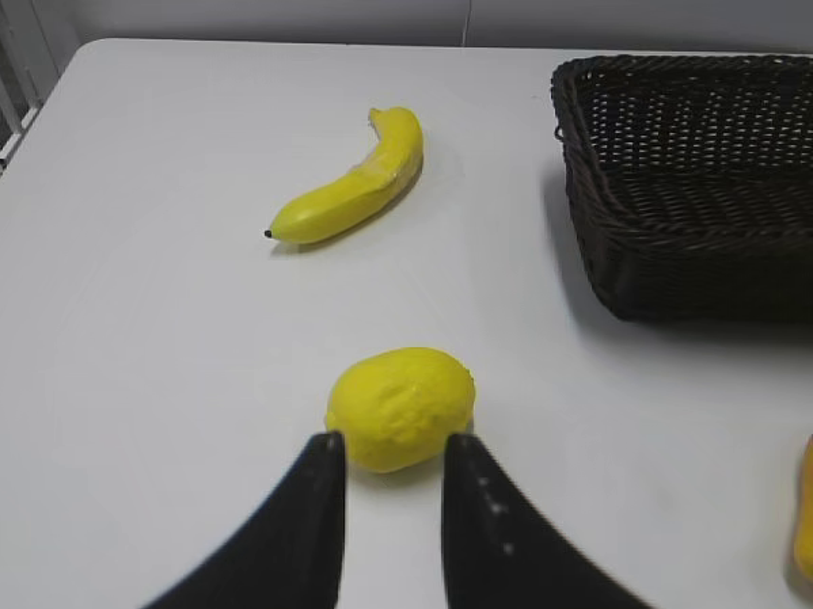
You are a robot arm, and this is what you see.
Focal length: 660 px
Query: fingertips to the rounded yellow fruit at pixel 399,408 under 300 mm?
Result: Yep.
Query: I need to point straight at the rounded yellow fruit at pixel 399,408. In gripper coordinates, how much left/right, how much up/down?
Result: 5 mm right, 97 mm down.
